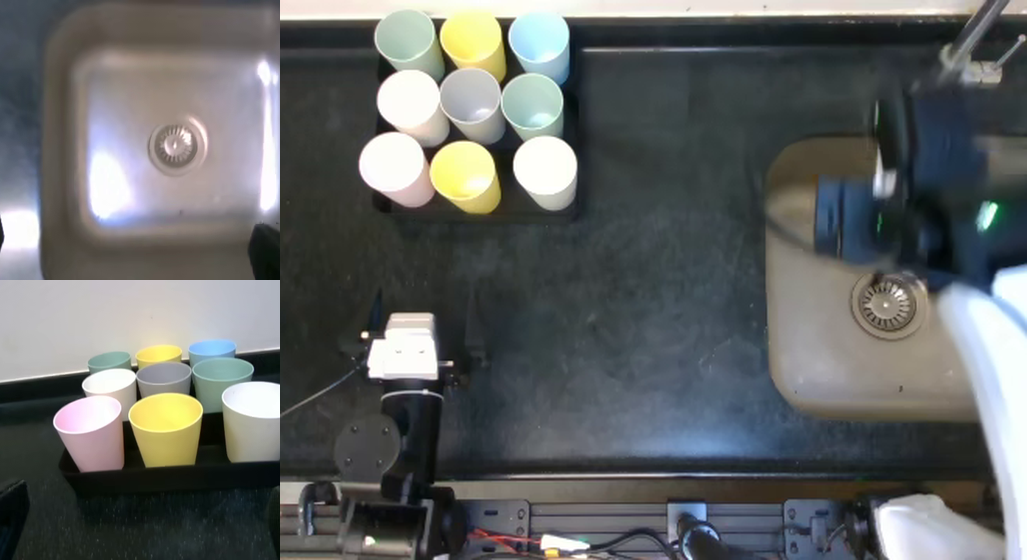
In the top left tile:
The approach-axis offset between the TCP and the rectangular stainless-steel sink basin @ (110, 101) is 219 mm.
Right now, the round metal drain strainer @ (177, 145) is 223 mm from the gripper tips.
